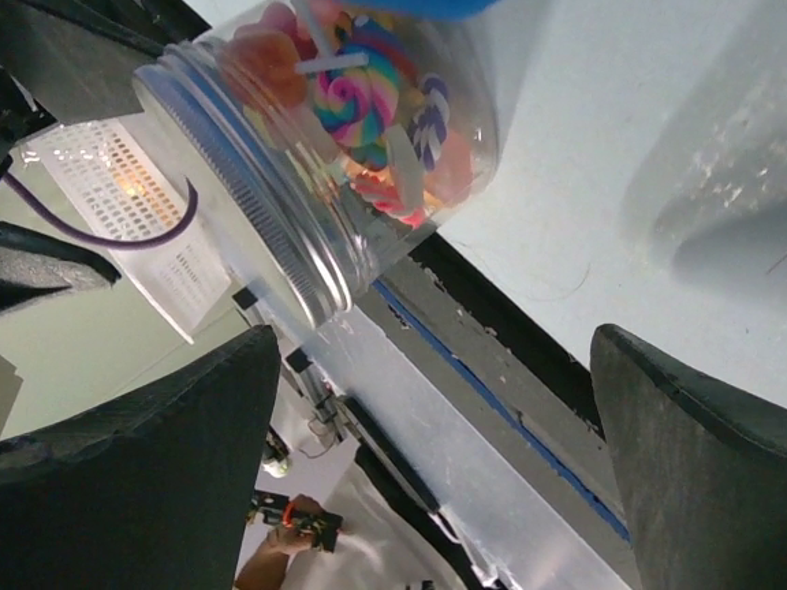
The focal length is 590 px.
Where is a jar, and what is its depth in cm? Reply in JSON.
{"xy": [320, 108], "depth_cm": 13.5}
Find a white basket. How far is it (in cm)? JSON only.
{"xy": [114, 186], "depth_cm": 72.4}
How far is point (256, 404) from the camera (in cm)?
13.0
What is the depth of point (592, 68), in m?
0.123
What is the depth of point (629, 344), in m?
0.122
